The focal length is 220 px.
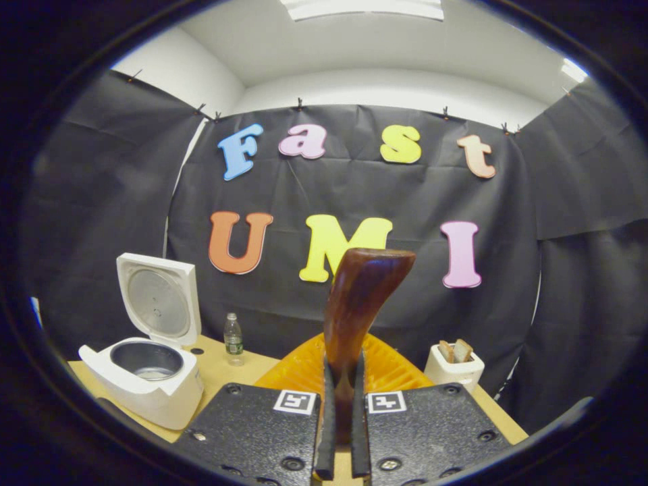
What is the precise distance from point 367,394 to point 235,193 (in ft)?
3.399

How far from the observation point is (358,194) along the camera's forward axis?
2.940 ft

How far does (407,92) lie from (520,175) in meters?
0.986

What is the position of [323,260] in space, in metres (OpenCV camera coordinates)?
(-0.002, 0.078, 0.859)

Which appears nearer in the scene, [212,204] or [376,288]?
[376,288]

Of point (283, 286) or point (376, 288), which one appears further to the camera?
point (283, 286)

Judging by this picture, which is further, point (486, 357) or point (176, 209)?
point (176, 209)

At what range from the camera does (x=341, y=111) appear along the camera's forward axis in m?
0.973

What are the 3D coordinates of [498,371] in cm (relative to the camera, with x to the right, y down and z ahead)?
(83.6, 72.3, 59.6)

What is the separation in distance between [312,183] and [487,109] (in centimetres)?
143.2

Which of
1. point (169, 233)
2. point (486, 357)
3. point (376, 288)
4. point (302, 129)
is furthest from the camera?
point (302, 129)

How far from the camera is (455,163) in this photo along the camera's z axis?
0.837m

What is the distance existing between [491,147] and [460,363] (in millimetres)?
1195

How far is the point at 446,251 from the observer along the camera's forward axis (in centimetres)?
76.7

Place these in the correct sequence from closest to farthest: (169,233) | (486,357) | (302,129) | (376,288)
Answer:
(376,288) → (486,357) → (169,233) → (302,129)

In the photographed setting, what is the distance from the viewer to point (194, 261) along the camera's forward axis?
852 millimetres

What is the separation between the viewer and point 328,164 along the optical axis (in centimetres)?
94.1

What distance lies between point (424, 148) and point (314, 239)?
739 millimetres

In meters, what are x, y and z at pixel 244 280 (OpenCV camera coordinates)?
(-0.334, 0.175, 0.846)

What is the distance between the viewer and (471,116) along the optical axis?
91.3 cm

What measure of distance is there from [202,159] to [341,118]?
2.573 ft

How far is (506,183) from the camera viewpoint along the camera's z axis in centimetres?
74.3

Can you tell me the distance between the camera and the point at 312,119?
0.993 meters
